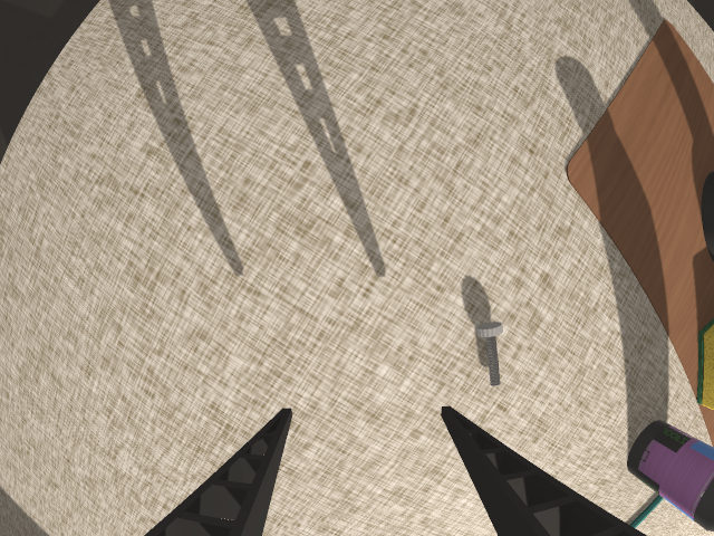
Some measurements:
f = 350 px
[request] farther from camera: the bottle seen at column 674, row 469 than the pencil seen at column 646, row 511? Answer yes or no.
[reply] no
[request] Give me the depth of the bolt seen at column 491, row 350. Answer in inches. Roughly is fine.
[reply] 7 inches, roughly.
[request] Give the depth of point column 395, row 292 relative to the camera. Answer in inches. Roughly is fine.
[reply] The depth is 7 inches.
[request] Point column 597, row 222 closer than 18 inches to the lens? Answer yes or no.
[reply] yes
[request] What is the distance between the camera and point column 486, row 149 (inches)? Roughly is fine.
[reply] Somewhere near 7 inches.
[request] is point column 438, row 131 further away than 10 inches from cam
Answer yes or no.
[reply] no
